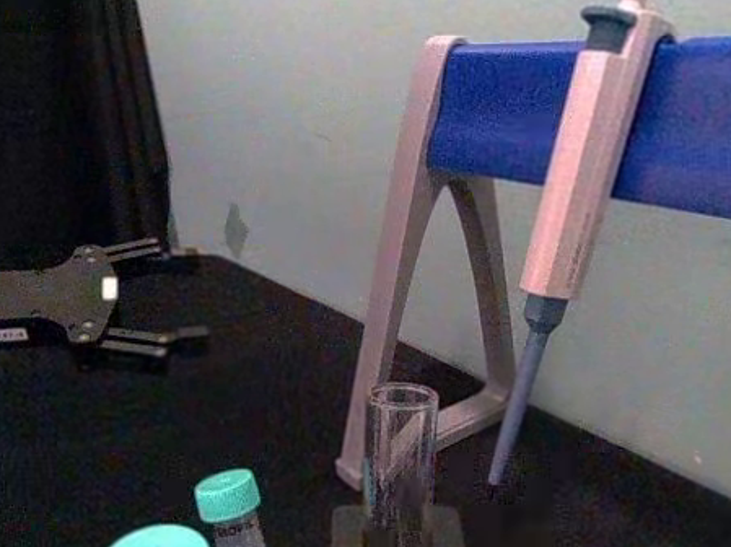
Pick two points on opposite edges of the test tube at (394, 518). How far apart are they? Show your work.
True size: about 1.4 cm
Endpoints: (367, 518), (431, 520)
Size in pixels = sqrt((431 - 367)^2 + (520 - 518)^2) = 64 px
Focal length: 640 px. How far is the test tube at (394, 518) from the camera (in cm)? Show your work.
Distance = focal length * true size / size in pixels = 640 * 1.4 / 64 = 14.0 cm
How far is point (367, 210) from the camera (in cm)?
62.6
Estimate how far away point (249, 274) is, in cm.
82.9
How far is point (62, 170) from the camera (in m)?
0.931
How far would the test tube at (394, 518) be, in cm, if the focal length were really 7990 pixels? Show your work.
Distance = focal length * true size / size in pixels = 7990 * 1.4 / 64 = 174.8 cm
